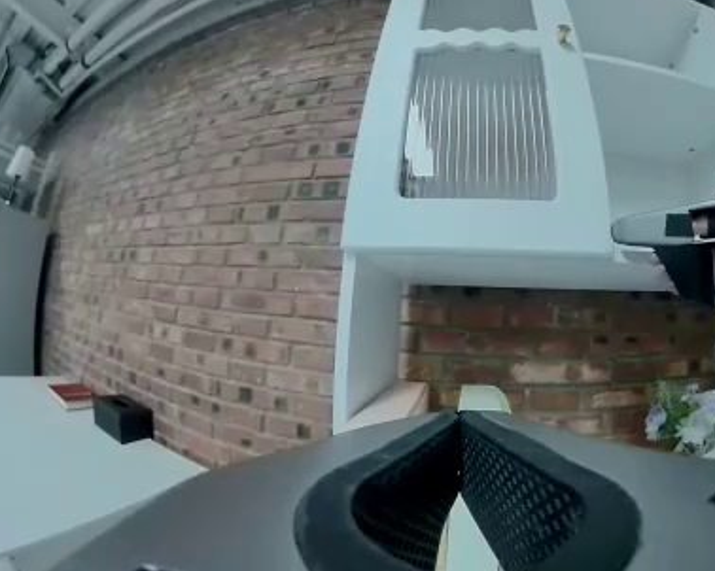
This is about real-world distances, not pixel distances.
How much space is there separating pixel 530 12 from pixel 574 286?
1.609ft

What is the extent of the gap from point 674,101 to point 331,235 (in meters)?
0.760

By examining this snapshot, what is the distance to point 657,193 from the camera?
0.363 metres

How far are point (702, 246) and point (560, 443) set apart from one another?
226 mm

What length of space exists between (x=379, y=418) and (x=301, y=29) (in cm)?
127.4

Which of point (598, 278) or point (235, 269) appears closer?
point (598, 278)

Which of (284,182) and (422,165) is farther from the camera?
(284,182)

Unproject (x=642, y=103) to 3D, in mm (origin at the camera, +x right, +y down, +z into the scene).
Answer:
(452, -320, 266)

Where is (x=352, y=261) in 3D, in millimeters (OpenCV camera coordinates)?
(-6, -26, 329)

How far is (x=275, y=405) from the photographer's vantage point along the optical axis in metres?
0.700

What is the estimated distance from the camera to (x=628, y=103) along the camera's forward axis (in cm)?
28.1

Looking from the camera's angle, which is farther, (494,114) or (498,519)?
(494,114)

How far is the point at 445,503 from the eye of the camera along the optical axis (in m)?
0.093

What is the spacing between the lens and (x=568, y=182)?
0.762ft

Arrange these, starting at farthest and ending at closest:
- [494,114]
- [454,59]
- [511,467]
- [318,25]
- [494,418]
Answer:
[318,25] > [454,59] > [494,114] > [494,418] > [511,467]

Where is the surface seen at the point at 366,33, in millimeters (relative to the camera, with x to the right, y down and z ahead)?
(-33, -831, 781)

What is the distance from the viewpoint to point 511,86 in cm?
27.8

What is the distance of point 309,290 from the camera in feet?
2.296

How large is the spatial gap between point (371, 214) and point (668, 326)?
66.9cm

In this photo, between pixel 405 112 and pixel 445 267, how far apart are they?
20.7 cm

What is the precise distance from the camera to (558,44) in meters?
0.248

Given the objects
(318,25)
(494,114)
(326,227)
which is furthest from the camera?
(318,25)

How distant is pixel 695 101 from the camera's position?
0.199 metres
